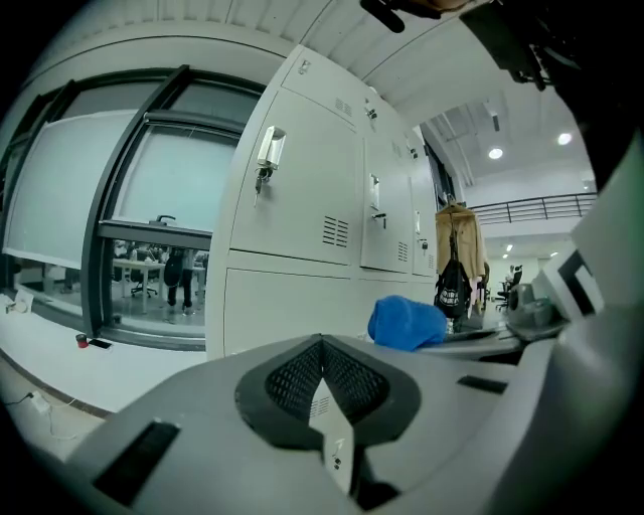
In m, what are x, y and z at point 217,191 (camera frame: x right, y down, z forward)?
(-0.671, -0.438, 0.830)

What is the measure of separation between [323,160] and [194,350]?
116.9 cm

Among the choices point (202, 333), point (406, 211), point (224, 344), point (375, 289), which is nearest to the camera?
point (224, 344)

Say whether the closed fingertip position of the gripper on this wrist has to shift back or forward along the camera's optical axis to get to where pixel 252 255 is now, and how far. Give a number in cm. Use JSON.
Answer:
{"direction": "forward", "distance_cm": 13.4}

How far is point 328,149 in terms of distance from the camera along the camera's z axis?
1.103 feet

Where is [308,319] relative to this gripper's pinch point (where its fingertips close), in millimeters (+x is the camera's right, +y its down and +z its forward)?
(-34, 71, 187)

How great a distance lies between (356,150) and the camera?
0.39 meters

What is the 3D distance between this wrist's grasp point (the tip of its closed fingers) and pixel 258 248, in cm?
19.5

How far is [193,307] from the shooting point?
0.76 meters

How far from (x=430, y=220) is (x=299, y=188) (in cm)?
70.9

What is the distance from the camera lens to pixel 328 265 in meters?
0.33

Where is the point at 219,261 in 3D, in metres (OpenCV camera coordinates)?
(-0.161, 0.004, 0.216)

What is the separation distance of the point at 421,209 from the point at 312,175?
22.13 inches

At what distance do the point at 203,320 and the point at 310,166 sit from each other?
41.70 inches

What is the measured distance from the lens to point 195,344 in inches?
27.84

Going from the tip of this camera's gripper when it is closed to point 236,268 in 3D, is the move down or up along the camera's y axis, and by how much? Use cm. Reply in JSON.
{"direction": "up", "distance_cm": 3.8}

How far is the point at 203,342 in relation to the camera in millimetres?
742

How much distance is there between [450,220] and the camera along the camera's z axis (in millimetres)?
1254

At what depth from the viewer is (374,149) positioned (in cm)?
44.2

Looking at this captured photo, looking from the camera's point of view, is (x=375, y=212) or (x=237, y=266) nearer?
(x=237, y=266)

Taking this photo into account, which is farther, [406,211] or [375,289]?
[406,211]

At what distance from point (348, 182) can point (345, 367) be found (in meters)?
0.39

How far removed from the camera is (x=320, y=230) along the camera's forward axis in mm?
318

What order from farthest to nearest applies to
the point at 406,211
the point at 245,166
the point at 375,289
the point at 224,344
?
1. the point at 406,211
2. the point at 375,289
3. the point at 245,166
4. the point at 224,344

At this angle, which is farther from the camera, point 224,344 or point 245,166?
point 245,166

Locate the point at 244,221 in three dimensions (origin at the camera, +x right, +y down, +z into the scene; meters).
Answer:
(-0.130, -0.063, 0.237)

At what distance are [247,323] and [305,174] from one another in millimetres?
314
